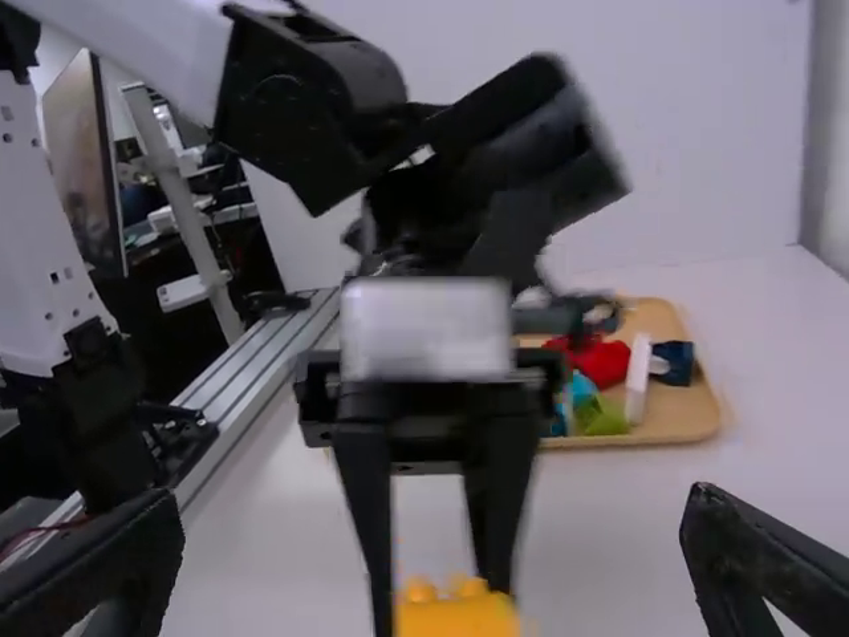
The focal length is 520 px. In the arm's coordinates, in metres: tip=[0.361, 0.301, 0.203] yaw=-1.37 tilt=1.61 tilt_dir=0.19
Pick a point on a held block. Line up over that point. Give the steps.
Held block: at (458, 615)
Where the gripper would land: below the picture
Offset right in the picture ≈ -0.004 m
Offset up in the picture ≈ 0.022 m
Picture right, in the arm's axes = (cos(yaw), sin(yaw)) = (cos(-1.37), sin(-1.37)) = (0.199, -0.980)
Picture up, in the arm's axes = (-sin(yaw), cos(yaw)) = (0.980, 0.199)
Move = offset right · picture right + offset up · picture up = -0.004 · (0.199, -0.980) + 0.022 · (0.980, 0.199) = (0.021, 0.008) m
Target = tip + move = (0.361, 0.301) + (0.021, 0.008) = (0.382, 0.309) m
Length of the move = √(0.021² + 0.008²) = 0.022 m
Already lined up (within 0.02 m)? 0.022 ≥ 0.02, so no
